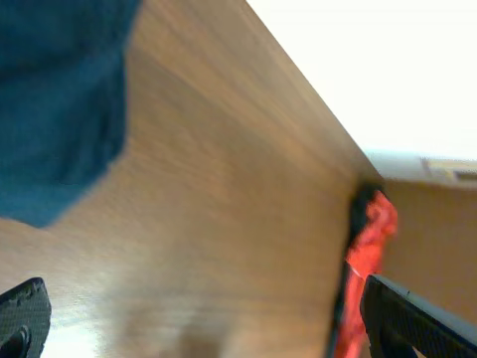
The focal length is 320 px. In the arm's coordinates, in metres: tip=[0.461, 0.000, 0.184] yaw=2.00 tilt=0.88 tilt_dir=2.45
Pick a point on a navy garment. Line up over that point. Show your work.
Navy garment: at (9, 154)
Spot straight below the gripper: (2, 204)
Offset right in the image ≈ 0.005 m
Offset up in the image ≈ 0.035 m
Image right, in the arm's axes = (cos(yaw), sin(yaw)) = (cos(2.00), sin(2.00)) = (-0.416, 0.909)
Image up, in the arm's axes = (-sin(yaw), cos(yaw)) = (-0.909, -0.416)
Move = offset right * image right + offset up * image up = 0.005 * (-0.416, 0.909) + 0.035 * (-0.909, -0.416) = (-0.034, -0.010) m
Goal = tip + move = (0.461, 0.000) + (-0.034, -0.010) = (0.427, -0.010) m
Distance to move = sqrt((-0.034)^2 + (-0.010)^2) = 0.035 m
Lined up before the move (within 0.02 m)? 0.035 >= 0.02, so no
